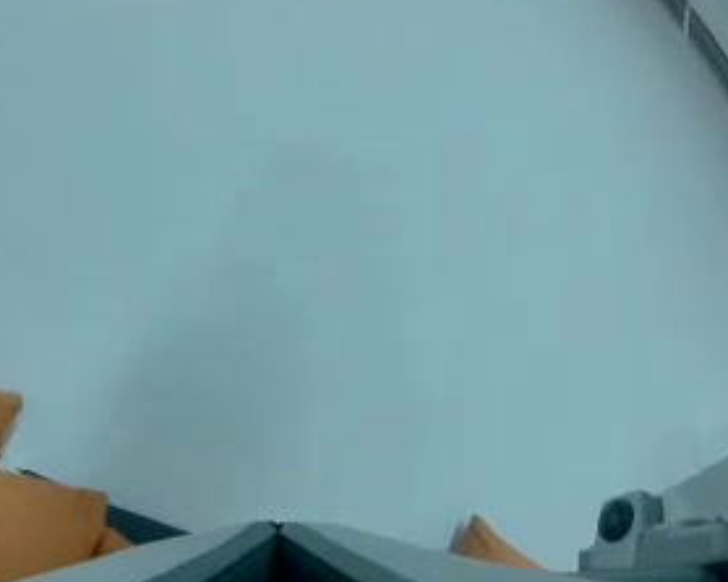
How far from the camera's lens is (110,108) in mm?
513

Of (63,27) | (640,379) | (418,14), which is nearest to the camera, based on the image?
(63,27)

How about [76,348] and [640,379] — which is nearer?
[76,348]

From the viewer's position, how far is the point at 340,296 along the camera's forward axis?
25.30 inches

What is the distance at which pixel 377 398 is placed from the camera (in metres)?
0.653

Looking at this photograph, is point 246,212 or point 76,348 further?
point 246,212

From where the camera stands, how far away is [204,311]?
54.9cm

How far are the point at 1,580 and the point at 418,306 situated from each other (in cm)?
72.4

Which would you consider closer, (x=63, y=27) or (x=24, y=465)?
(x=24, y=465)

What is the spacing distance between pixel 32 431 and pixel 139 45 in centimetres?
64.8

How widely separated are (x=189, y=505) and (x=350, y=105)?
0.730 metres

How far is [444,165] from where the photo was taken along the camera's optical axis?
0.763 m

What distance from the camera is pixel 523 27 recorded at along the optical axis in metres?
0.921

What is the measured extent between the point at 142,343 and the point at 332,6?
718 millimetres

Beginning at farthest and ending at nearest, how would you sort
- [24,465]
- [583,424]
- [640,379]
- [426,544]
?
[640,379] → [583,424] → [426,544] → [24,465]

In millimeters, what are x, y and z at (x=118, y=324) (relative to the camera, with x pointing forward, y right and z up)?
(493, -350, -44)

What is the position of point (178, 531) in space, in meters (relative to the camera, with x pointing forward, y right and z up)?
(0.491, -0.272, -0.371)

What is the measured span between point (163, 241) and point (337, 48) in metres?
0.485

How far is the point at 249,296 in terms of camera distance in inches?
22.81

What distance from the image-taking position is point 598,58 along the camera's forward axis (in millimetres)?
1057

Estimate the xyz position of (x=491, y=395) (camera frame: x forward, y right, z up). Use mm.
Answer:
(760, 254, -199)

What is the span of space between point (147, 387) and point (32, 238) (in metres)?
0.286

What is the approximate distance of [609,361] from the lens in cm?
94.3
